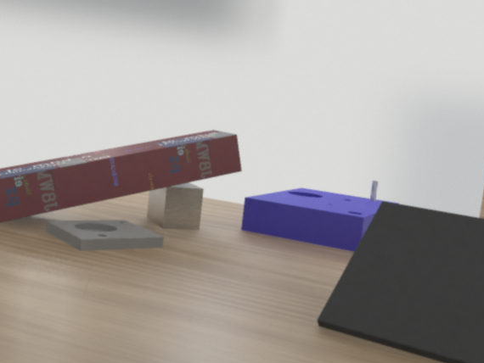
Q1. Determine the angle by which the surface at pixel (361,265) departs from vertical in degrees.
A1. 51 degrees

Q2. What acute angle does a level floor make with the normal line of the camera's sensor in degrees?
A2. 6 degrees

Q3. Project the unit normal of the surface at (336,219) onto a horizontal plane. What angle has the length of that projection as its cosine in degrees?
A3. 0 degrees

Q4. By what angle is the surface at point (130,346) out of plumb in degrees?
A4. 90 degrees

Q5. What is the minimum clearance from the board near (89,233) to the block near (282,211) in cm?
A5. 12.4 centimetres

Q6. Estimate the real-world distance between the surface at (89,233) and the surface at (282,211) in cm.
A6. 20.1 centimetres

